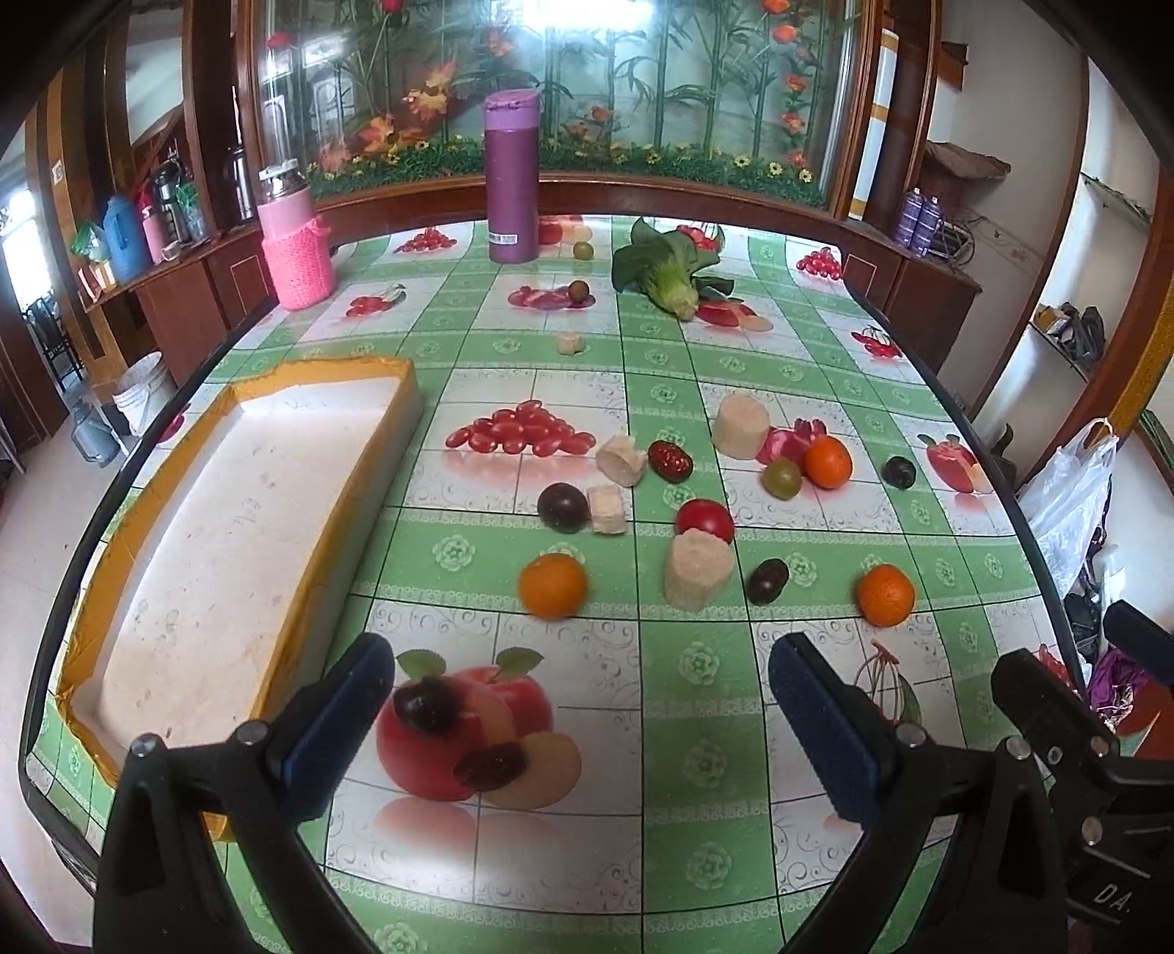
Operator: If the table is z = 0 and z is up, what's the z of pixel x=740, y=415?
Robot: Approx. 1.1 inches
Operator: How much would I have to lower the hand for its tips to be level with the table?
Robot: Approx. 3.0 inches
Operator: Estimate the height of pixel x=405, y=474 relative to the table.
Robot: Approx. 0.0 inches
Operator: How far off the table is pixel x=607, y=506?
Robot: Approx. 0.8 inches
